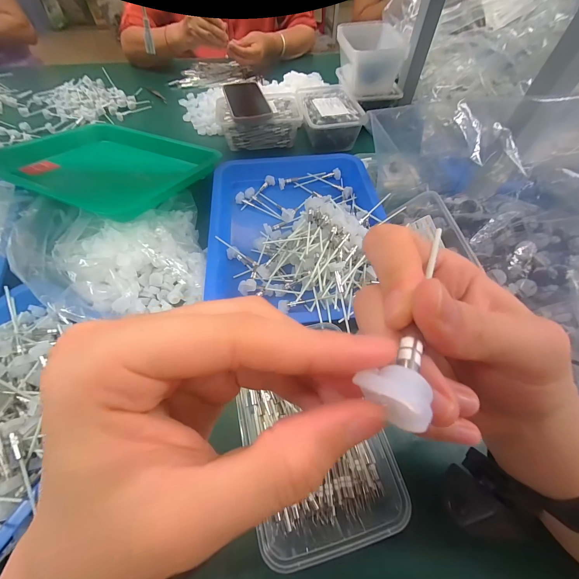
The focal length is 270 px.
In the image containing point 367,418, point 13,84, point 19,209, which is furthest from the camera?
point 13,84

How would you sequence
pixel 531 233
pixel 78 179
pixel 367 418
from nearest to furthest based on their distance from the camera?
pixel 367 418 < pixel 531 233 < pixel 78 179

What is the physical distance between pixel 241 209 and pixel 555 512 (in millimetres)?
467

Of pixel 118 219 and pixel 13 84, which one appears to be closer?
pixel 118 219

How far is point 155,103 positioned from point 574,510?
0.936 m

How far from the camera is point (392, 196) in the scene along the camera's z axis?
17.44 inches

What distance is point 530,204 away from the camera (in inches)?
14.57

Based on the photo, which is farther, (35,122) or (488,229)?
(35,122)

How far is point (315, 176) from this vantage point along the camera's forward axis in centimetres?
48.4

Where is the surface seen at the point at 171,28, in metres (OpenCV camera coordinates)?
(-0.299, -0.661, 0.681)

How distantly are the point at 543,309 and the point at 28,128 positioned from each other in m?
0.996

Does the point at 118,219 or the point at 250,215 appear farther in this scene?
the point at 250,215

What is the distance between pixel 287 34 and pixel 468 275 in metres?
0.982

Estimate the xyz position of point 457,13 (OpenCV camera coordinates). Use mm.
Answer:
(331, -542, 529)

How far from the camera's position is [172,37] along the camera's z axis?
27.31 inches

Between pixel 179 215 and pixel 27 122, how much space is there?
52.6cm

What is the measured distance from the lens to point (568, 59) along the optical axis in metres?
0.284

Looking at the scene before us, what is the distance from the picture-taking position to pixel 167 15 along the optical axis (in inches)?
30.20

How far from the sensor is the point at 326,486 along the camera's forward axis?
23.6cm

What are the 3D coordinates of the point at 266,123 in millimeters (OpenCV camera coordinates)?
(-44, -322, 520)

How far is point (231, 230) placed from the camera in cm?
42.2

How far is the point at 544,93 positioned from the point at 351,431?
456 mm

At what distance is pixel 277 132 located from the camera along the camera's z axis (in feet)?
1.778
